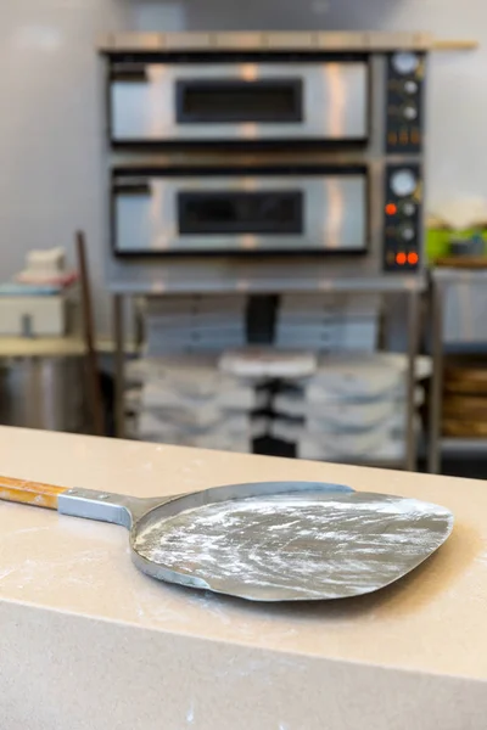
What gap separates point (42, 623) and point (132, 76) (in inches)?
98.2

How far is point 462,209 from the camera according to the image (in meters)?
3.41

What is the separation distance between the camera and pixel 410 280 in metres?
3.00

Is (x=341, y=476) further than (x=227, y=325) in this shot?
No

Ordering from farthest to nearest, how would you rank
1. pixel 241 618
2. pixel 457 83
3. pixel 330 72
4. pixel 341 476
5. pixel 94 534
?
pixel 457 83
pixel 330 72
pixel 341 476
pixel 94 534
pixel 241 618

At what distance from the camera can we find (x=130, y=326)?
376 cm

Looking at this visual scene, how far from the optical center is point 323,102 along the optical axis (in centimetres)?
293

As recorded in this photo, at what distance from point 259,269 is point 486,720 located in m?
2.52

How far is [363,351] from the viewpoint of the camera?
3.21 metres

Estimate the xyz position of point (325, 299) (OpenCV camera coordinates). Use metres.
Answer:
(0.28, -0.22, 3.20)

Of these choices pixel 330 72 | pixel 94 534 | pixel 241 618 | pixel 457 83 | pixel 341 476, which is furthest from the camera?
pixel 457 83

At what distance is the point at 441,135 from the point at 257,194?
1001mm

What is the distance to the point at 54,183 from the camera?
3.70 metres

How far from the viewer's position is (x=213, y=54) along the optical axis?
293 centimetres

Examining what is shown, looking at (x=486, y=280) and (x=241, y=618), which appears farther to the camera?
(x=486, y=280)

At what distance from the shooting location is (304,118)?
292 centimetres

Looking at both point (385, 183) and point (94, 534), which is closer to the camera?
point (94, 534)

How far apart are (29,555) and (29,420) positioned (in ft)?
8.47

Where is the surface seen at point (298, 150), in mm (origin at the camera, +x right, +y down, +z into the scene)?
(176, -685, 2977)

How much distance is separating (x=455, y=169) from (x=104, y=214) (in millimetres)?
1444

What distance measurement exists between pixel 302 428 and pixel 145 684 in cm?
245

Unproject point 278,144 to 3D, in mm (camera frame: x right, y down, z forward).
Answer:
(110, -699, 2957)

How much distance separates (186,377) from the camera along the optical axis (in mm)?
3031
